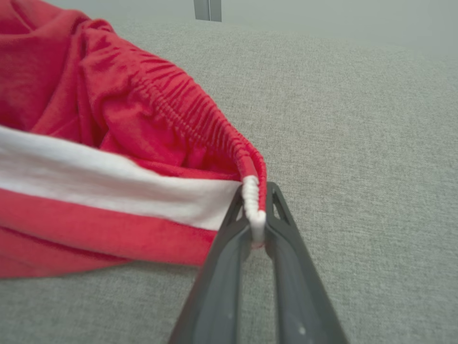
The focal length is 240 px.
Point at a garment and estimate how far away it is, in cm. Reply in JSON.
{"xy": [93, 112], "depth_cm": 10.4}
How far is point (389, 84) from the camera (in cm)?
23.0
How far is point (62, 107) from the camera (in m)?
0.11
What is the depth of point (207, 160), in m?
0.11
